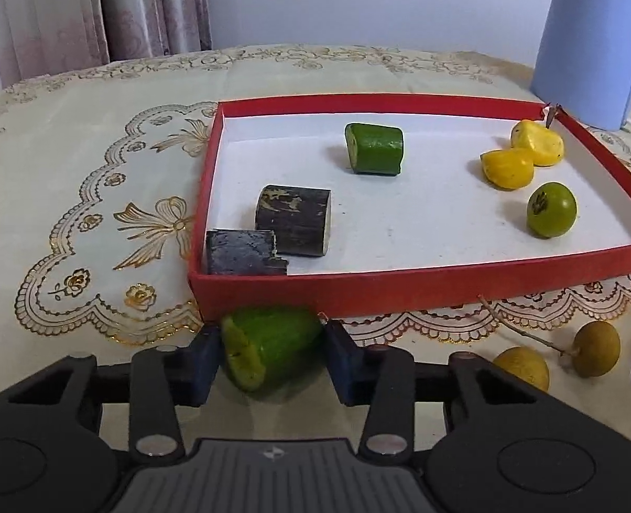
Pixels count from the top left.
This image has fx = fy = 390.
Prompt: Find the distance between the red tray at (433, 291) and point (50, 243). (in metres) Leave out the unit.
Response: 0.226

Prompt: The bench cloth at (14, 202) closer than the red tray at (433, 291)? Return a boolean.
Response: false

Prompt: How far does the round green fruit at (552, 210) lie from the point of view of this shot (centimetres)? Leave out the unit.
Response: 20.9

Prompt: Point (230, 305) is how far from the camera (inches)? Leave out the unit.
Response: 6.3

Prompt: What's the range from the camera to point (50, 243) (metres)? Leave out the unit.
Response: 0.210

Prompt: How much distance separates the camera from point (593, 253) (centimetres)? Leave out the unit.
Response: 17.0

